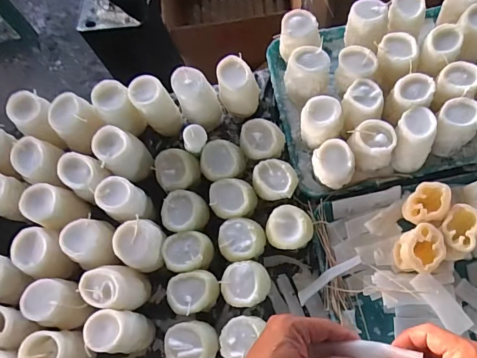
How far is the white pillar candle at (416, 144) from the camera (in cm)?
66.0
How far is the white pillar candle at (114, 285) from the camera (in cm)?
59.6
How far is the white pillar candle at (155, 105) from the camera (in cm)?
68.8
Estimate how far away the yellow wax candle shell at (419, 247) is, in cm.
59.8
